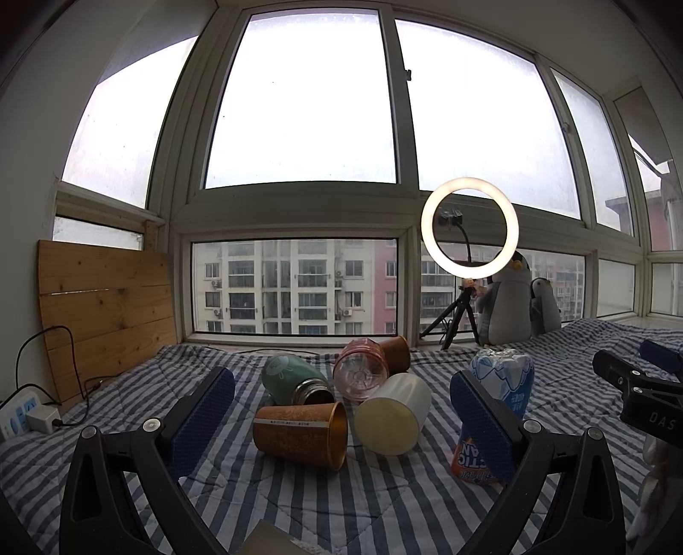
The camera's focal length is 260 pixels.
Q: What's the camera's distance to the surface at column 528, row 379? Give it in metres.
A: 0.168 metres
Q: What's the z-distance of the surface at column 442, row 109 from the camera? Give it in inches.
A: 27.8 inches
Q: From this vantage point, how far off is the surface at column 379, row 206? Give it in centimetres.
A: 67.3 centimetres
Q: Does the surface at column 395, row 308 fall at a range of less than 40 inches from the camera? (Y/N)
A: Y
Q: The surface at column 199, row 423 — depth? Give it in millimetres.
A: 72 millimetres
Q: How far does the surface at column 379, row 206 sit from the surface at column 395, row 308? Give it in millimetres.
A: 293 millimetres
